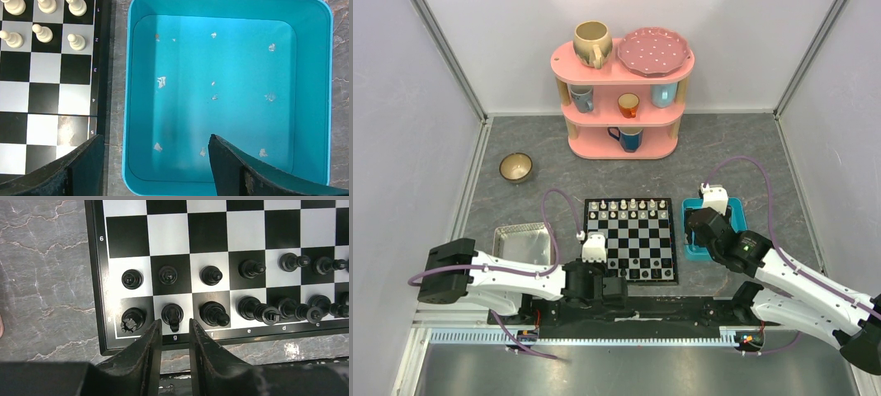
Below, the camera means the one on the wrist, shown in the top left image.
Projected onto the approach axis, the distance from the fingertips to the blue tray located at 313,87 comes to 8 cm.
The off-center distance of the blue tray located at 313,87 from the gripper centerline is 15 cm to the right.
